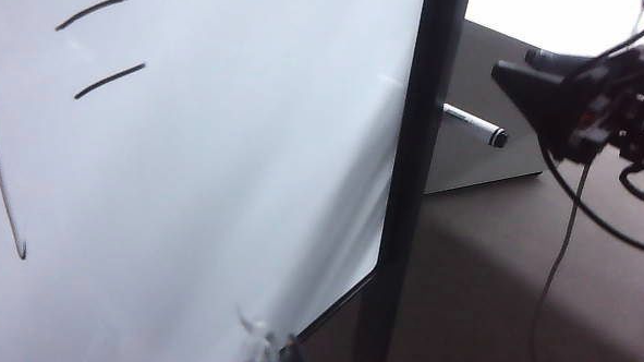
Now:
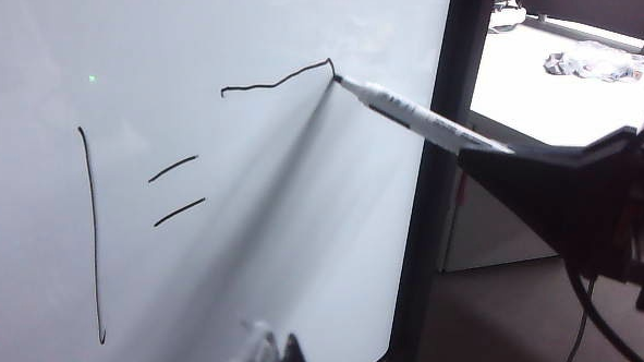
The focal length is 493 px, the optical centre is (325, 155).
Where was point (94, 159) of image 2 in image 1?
out of view
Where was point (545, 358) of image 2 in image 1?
[522, 271]
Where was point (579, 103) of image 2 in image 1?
[567, 5]
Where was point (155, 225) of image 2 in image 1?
[76, 96]
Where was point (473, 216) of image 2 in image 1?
[451, 136]
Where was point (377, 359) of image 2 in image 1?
[368, 272]
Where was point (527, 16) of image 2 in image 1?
out of view
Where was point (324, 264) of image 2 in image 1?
[305, 164]
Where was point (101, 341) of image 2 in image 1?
[22, 257]
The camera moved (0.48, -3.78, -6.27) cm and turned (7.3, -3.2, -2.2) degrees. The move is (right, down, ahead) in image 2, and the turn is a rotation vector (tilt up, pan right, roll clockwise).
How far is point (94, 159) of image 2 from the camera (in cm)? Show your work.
In image 1: out of view, so can't triangulate
Depth by eye ≈ 22.1 cm
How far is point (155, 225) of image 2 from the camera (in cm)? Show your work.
In image 1: (76, 96)
Lens distortion: small
With the camera's turn undone = (76, 96) rotated by (-7.3, 3.2, 2.2) degrees = (113, 151)
Parallax in y = 151 − 225 = -74 px
Pixels from centre = 151 − 155 = -4 px
Depth = (focal length × move down − pixels from centre × move ahead) / parallax = (493 × (-3.78) − (-4) × (-6.27)) / (-74) = (-1863.54 − 25.08) / (-74) = -1888.62 / (-74) = 25.5 cm
